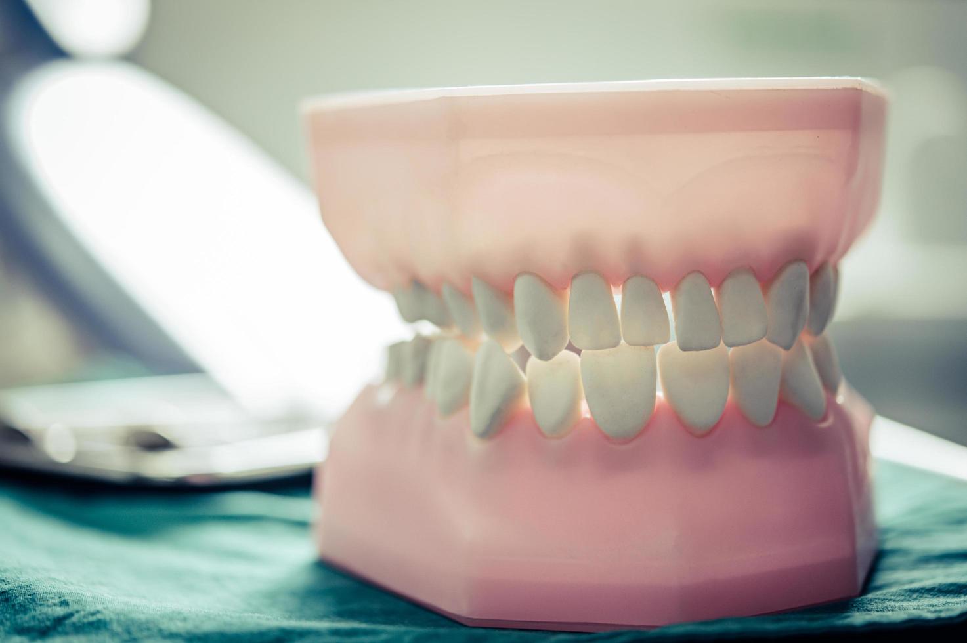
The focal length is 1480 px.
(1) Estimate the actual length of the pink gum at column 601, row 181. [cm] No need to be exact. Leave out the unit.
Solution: 7
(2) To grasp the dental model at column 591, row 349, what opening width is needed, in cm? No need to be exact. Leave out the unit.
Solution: 7
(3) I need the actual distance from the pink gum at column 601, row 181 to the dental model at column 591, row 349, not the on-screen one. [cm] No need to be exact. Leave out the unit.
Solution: 2
